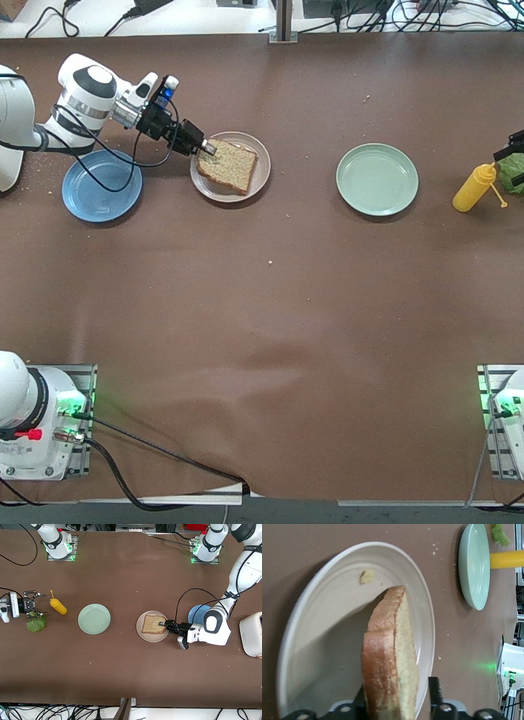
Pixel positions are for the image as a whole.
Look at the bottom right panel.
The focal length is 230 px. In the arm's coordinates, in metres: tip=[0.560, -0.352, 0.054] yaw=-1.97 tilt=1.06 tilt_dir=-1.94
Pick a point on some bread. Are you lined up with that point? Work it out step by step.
Bread: pixel (391, 654)
Where the gripper would land, going straight down: (348, 676)
Error right in the picture ≈ -0.037 m (as if seen from straight overhead; perspective puts the point's pixel right of the landing spot)
Error up in the picture ≈ 0.037 m
Picture right, in the arm's axes = (cos(yaw), sin(yaw)) = (cos(-1.97), sin(-1.97)) = (-0.389, -0.921)
Picture up, in the arm's axes = (-sin(yaw), cos(yaw)) = (0.921, -0.389)
Move = error right * picture right + error up * picture up = -0.037 * (-0.389, -0.921) + 0.037 * (0.921, -0.389) = (0.048, 0.020) m
Target = tip + move = (0.560, -0.352) + (0.048, 0.020) = (0.608, -0.332) m
Distance to move = sqrt(0.048^2 + 0.020^2) = 0.052 m
Lined up (within 0.02 m)? 0.052 >= 0.02, so no
